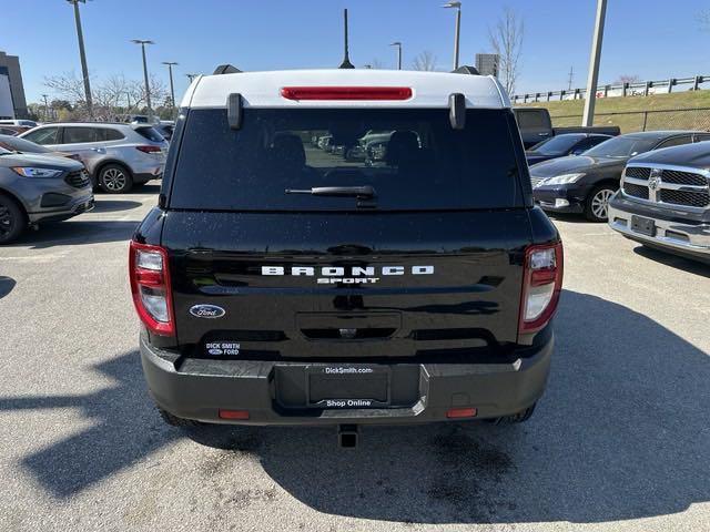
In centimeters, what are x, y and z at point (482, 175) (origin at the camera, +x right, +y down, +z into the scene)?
(59, -42, 232)

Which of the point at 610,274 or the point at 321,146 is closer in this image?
the point at 321,146

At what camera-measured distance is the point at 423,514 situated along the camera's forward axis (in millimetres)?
2381

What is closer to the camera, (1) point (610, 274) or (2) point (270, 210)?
(2) point (270, 210)

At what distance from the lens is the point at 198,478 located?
8.60 feet

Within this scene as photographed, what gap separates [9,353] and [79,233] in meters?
4.99

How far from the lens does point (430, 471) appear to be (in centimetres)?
268

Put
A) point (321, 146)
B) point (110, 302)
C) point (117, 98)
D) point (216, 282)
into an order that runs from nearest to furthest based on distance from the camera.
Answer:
1. point (216, 282)
2. point (321, 146)
3. point (110, 302)
4. point (117, 98)

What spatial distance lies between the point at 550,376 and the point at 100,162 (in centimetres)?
1232

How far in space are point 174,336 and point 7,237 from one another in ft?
22.6

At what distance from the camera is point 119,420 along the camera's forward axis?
3.10 metres

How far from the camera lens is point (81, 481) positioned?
2.58 metres

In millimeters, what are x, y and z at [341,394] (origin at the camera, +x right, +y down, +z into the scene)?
(-62, 574, 2256)

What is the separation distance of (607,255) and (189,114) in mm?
6292

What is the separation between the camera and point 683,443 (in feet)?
9.44

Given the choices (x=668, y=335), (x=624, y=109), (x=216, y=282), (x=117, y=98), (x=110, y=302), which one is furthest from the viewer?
(x=624, y=109)

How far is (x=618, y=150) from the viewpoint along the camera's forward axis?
30.6 ft

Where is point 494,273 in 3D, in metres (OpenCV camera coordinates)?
(0.62, 0.03, 2.23)

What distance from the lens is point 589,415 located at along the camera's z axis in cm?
317

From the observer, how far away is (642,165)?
20.9 ft

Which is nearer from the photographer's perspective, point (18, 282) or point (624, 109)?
point (18, 282)

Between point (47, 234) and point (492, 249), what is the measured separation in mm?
8478

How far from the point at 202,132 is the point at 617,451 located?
9.10ft
